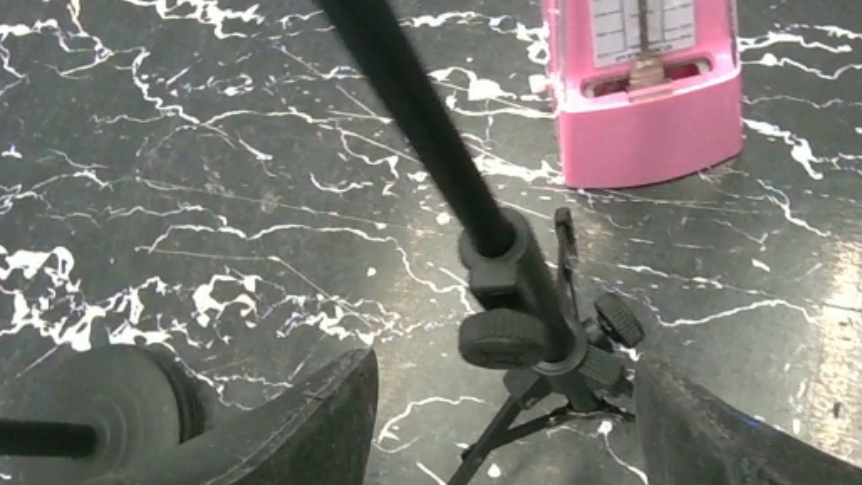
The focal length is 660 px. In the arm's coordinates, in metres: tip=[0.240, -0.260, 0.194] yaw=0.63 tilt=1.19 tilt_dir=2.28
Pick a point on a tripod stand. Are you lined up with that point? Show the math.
Tripod stand: pixel (530, 333)
Going straight down, the gripper lands at: (581, 436)
Gap right in the picture ≈ 0.003 m
Gap up in the picture ≈ 0.013 m
Picture right, in the arm's axes = (cos(yaw), sin(yaw)) = (cos(0.63), sin(0.63)) = (0.808, 0.589)
Picture up, in the arm's axes = (-sin(yaw), cos(yaw)) = (-0.589, 0.808)
Move = gap right × picture right + gap up × picture up = 0.003 × (0.808, 0.589) + 0.013 × (-0.589, 0.808) = (-0.005, 0.012) m
Target = tip + move = (0.240, -0.260) + (-0.005, 0.012) = (0.235, -0.248) m
Distance to move = √((-0.005)² + 0.012²) = 0.013 m
Lined up (within 0.02 m)? 0.013 < 0.02, so yes
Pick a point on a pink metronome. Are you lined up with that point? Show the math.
Pink metronome: pixel (646, 89)
Going straight down, the gripper lands at: (581, 436)
Gap right in the picture ≈ 0.039 m
Gap up in the picture ≈ 0.139 m
Picture right, in the arm's axes = (cos(yaw), sin(yaw)) = (cos(0.63), sin(0.63)) = (0.808, 0.589)
Picture up, in the arm's axes = (-sin(yaw), cos(yaw)) = (-0.589, 0.808)
Move = gap right × picture right + gap up × picture up = 0.039 × (0.808, 0.589) + 0.139 × (-0.589, 0.808) = (-0.050, 0.135) m
Target = tip + move = (0.240, -0.260) + (-0.050, 0.135) = (0.190, -0.125) m
Distance to move = √((-0.050)² + 0.135²) = 0.144 m
Lined up (within 0.02 m)? 0.144 ≥ 0.02, so no
